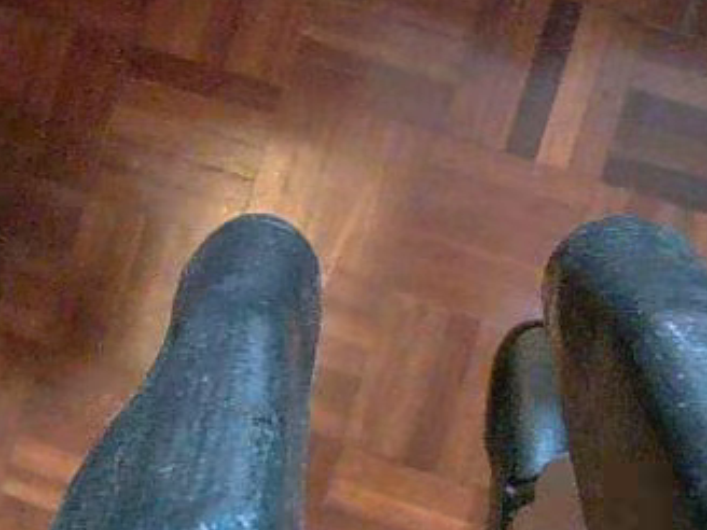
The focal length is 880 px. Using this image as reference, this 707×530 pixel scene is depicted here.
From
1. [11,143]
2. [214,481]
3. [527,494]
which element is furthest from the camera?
[11,143]

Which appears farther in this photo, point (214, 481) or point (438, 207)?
point (438, 207)

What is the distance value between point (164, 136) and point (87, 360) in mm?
188

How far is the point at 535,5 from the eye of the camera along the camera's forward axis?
25.67 inches

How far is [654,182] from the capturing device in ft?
2.13

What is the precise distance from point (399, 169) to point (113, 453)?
24.00 inches

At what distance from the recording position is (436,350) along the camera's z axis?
0.67 m

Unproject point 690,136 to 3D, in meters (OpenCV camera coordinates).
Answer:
(0.254, -0.097, 0.647)

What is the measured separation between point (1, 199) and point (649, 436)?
703mm

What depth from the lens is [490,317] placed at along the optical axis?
66.4 cm

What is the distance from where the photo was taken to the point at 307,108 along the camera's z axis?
2.202 ft

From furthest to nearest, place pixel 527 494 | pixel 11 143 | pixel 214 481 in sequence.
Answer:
pixel 11 143 > pixel 527 494 > pixel 214 481

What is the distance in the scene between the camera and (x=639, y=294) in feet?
0.26

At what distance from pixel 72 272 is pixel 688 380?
2.219ft

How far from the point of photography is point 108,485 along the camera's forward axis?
62 mm

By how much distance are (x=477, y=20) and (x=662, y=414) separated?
0.62 meters

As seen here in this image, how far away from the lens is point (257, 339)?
0.07 m

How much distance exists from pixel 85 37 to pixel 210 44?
0.10 m

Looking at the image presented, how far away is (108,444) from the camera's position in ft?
0.22

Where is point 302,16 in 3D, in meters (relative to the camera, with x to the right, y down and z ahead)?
(-0.040, -0.194, 0.668)

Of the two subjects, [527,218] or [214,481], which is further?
[527,218]

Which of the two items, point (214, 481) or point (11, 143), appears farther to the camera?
point (11, 143)

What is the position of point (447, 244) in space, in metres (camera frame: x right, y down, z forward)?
(0.071, -0.016, 0.665)
